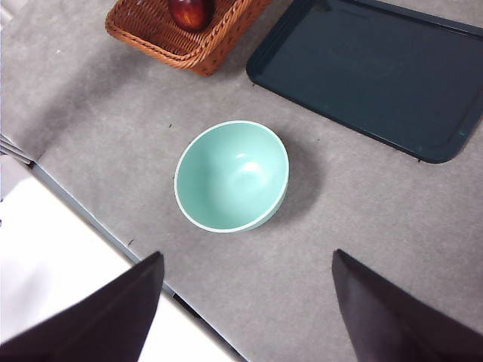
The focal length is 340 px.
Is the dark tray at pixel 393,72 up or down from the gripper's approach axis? The gripper should go up.
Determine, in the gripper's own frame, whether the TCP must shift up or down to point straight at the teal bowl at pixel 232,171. Shift down.
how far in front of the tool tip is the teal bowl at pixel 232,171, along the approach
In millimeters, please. About 261 millimeters.
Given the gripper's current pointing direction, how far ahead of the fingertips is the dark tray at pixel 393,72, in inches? 11.6 inches along the approach axis.
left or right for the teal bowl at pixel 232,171 Going by the photo, left.
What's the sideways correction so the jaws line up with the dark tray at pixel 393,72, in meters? Close to 0.163 meters right.
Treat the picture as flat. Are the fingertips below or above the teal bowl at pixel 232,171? The fingertips appear below the teal bowl at pixel 232,171 in the picture.
